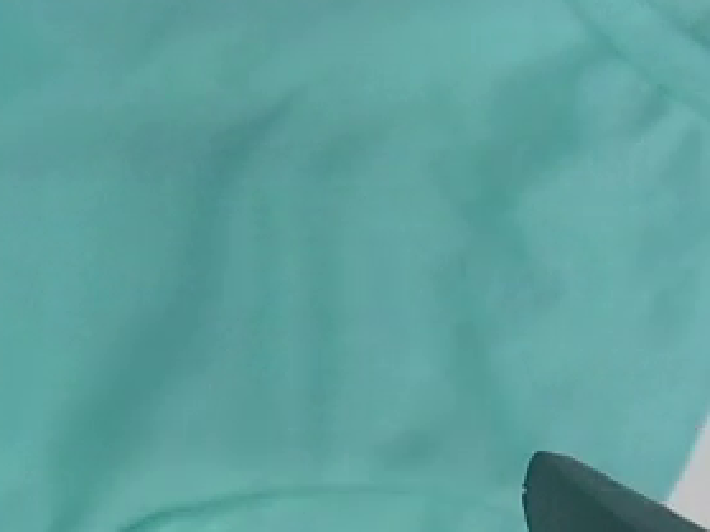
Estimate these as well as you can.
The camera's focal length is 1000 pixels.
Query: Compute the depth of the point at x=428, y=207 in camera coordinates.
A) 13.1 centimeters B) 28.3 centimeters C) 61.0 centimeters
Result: B) 28.3 centimeters
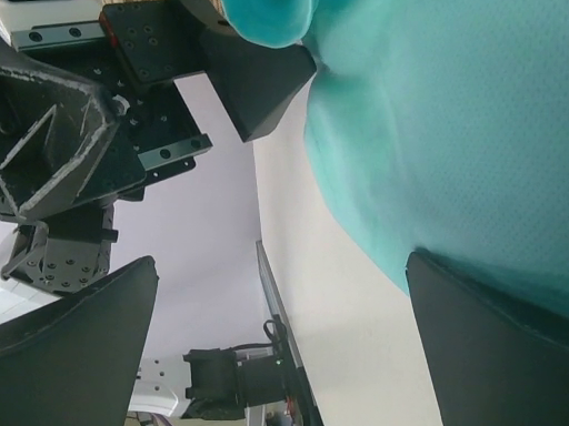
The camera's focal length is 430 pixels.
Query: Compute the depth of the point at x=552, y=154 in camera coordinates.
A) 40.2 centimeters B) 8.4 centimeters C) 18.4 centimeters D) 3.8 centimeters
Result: B) 8.4 centimeters
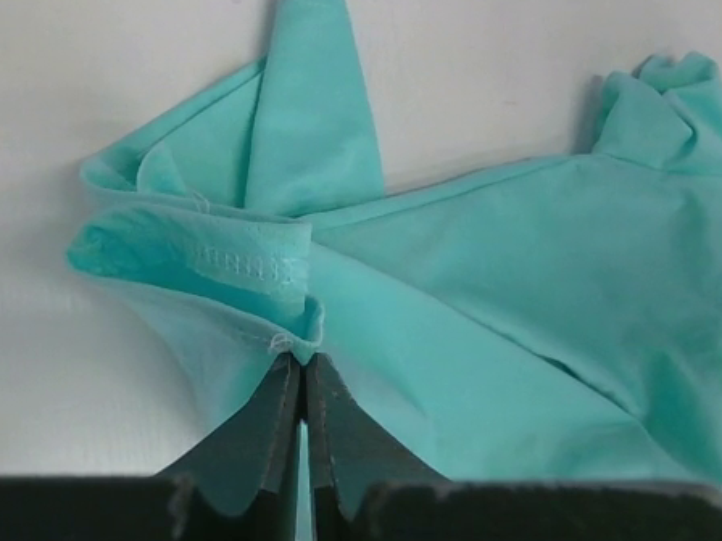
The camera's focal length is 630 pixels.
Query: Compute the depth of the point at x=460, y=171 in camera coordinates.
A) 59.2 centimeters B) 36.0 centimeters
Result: B) 36.0 centimeters
